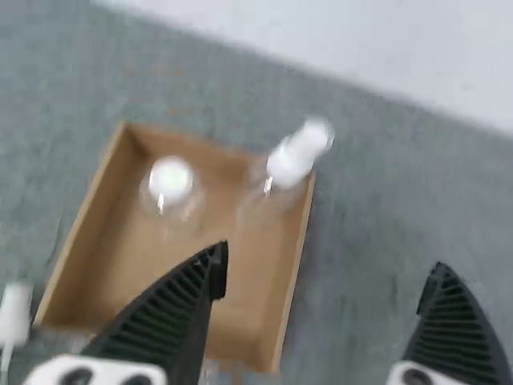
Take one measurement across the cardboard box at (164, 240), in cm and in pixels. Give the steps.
Physical span ~ 15.8 cm
Opposite edges: (75, 222), (298, 267)
Span in pixels = sqrt((298 - 75)**2 + (267 - 222)**2) = 227 px
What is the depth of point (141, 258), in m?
0.296
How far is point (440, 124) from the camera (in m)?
0.418
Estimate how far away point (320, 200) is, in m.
0.351
